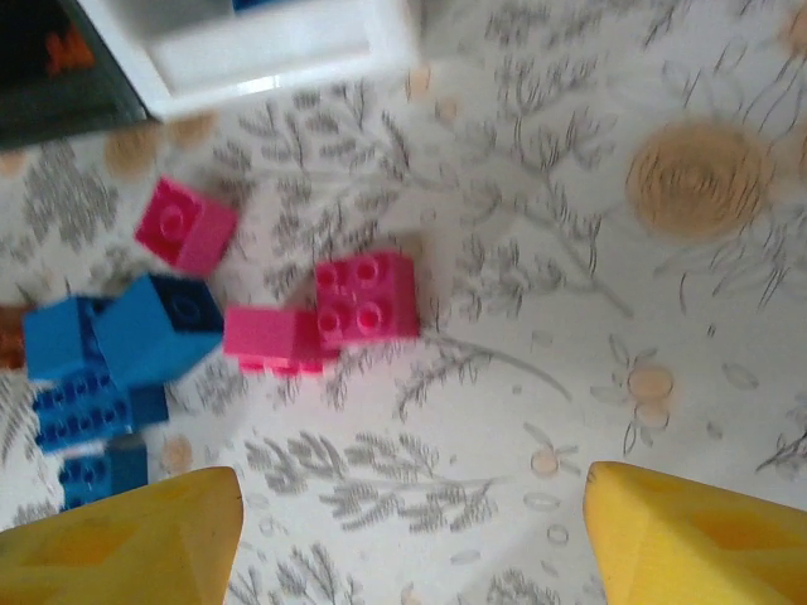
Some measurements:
The gripper backs away from the pink brick at (185, 227) by moving to the right.
As seen in the photo, from the gripper the blue brick at (158, 330) is off to the left.
